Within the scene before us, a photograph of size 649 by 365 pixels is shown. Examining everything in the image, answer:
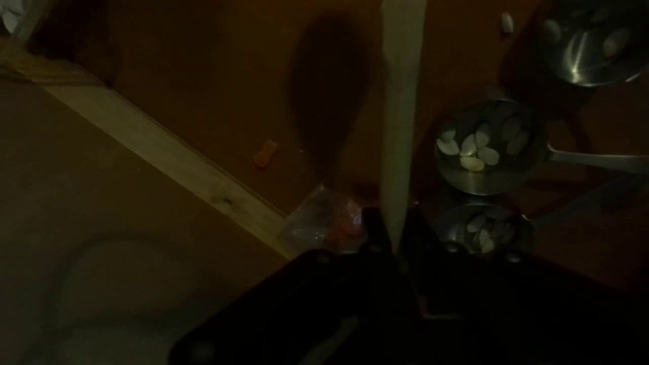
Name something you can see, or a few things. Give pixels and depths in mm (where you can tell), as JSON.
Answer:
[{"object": "small orange scrap", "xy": [265, 154], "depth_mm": 327}, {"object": "pale wooden strip", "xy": [151, 147], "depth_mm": 312}, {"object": "clear plastic bag", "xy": [325, 223]}, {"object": "upright panel", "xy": [127, 268], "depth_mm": 227}]

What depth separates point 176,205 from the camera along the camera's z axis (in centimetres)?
28.5

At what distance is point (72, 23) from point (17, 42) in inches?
1.96

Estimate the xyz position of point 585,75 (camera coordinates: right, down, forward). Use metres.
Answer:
(0.150, -0.064, 0.217)

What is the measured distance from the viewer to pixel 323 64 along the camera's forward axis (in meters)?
0.273

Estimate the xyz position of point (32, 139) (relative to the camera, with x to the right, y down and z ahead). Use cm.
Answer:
(-19.4, -3.0, 24.5)

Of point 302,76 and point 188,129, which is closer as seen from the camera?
point 302,76

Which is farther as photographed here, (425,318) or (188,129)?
(188,129)

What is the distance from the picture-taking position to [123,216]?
0.248 m

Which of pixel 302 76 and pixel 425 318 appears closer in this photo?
pixel 425 318

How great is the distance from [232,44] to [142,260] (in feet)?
0.548

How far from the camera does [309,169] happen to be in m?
0.327

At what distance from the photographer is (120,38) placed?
0.301 m

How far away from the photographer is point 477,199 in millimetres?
271

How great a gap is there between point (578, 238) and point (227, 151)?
0.997 ft

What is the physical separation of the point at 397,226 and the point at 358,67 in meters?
0.149

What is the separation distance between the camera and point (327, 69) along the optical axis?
0.901 ft

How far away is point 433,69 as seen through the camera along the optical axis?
0.845ft
